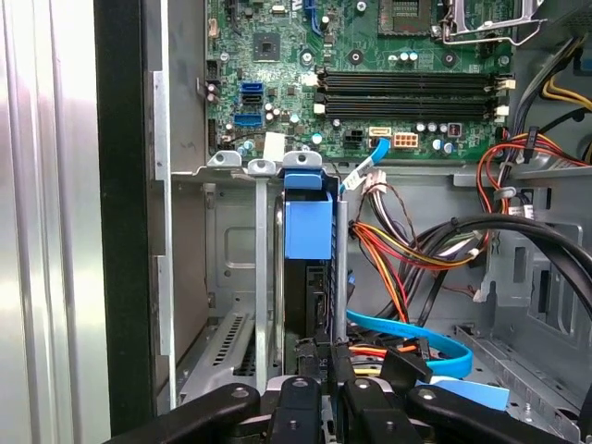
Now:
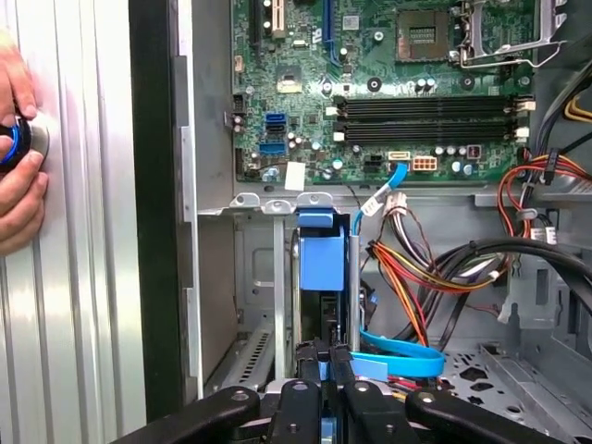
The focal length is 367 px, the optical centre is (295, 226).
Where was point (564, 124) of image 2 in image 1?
[542, 104]
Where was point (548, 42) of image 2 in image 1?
[530, 19]
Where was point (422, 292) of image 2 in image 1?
[402, 272]
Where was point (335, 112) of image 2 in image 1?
[315, 83]
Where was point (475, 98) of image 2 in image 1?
[457, 75]
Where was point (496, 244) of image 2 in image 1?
[477, 221]
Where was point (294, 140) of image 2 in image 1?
[272, 111]
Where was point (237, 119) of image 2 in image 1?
[210, 87]
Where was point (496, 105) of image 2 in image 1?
[476, 84]
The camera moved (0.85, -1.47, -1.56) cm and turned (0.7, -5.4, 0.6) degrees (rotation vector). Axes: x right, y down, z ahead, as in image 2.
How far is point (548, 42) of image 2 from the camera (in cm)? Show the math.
Match in image 1: (530, 19)
Lens distortion: small
Corrected for the turn = (530, 19) rotated by (-0.7, 5.4, -0.6) degrees = (578, 8)
Parallax in y = 8 - 42 = -34 px
Pixels from centre = 8 - 226 = -218 px
Depth = (focal length · move down - pixels from centre · move ahead) / parallax = (367 · (-1.47) - (-218) · (-1.56)) / (-34) = (-539.49 - 340.08) / (-34) = -879.57 / (-34) = 25.9 cm
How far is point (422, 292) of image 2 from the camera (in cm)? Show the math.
Match in image 1: (402, 272)
Lens distortion: small
Corrected for the turn = (402, 272) rotated by (-0.7, 5.4, -0.6) degrees = (441, 277)
Parallax in x = 441 - 422 = 19 px
Pixels from centre = 441 - 295 = 146 px
Depth = (focal length · move right - pixels from centre · move ahead) / parallax = (367 · 0.85 - 146 · (-1.56)) / 19 = (311.95 - (-227.76)) / 19 = 539.71 / 19 = 28.4 cm
